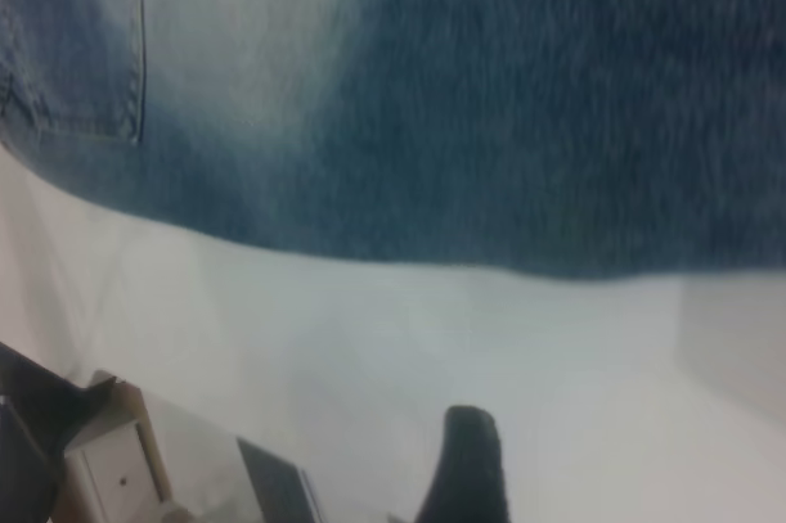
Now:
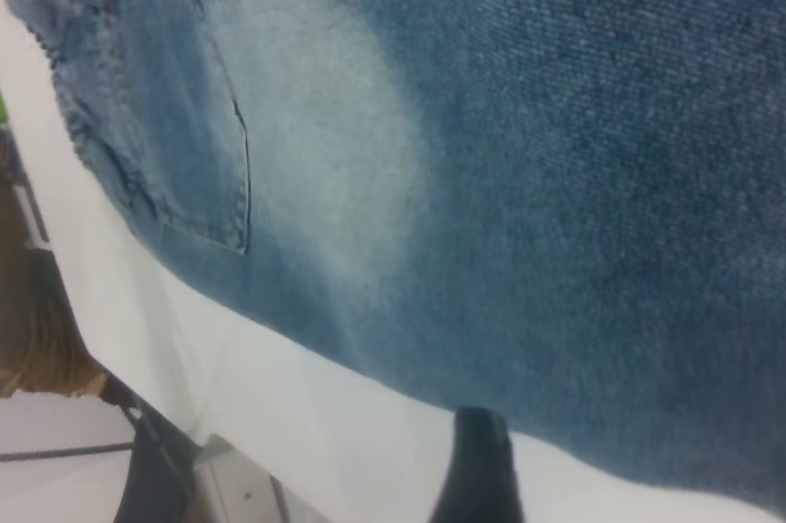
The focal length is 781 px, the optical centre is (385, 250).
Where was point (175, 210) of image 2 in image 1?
[55, 109]
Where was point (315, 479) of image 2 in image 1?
[216, 392]
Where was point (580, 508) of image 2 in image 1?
[502, 354]
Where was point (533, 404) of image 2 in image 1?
[461, 234]
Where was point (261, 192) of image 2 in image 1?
[159, 62]
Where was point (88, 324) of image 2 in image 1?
out of view
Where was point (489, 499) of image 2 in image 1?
on the gripper
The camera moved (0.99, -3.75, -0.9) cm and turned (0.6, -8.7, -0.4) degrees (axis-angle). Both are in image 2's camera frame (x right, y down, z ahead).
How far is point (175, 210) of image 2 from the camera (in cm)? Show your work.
In image 1: (55, 109)
Lens distortion: small
Corrected for the turn = (55, 109) rotated by (-0.6, 8.7, 0.4) degrees = (189, 122)
Shift in y = 122 - 210 = -88 px
Pixels from centre = 122 - 250 = -128 px
Depth = (focal length × move down - pixels from centre × move ahead) / shift = (781 × (-3.75) - (-128) × (-0.9)) / (-88) = (-2928.75 - 115.2) / (-88) = -3043.95 / (-88) = 34.6 cm
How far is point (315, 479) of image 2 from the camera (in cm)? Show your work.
In image 1: (216, 392)
Lens distortion: small
Corrected for the turn = (216, 392) rotated by (-0.6, 8.7, 0.4) degrees = (336, 397)
Shift in y = 397 - 479 = -82 px
Pixels from centre = 397 - 250 = 147 px
Depth = (focal length × move down - pixels from centre × move ahead) / shift = (781 × (-3.75) - 147 × (-0.9)) / (-82) = (-2928.75 - (-132.3)) / (-82) = -2796.45 / (-82) = 34.1 cm
